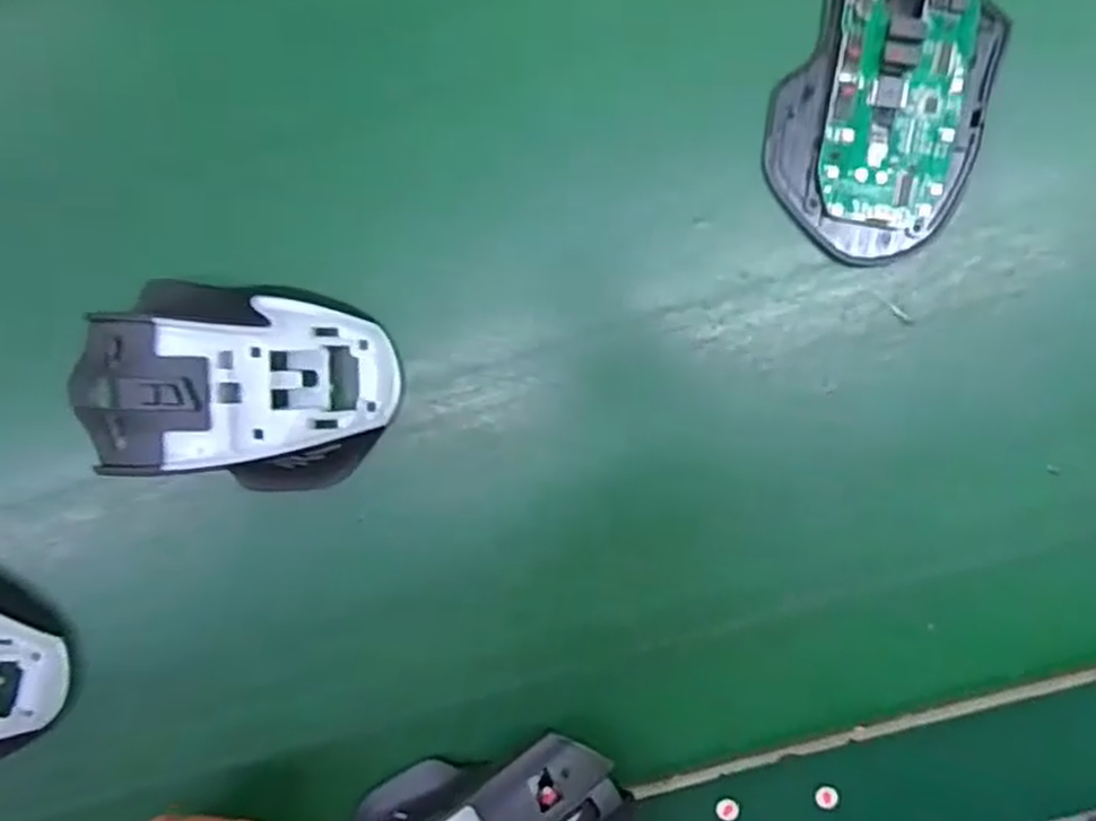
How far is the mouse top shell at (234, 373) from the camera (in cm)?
30.6
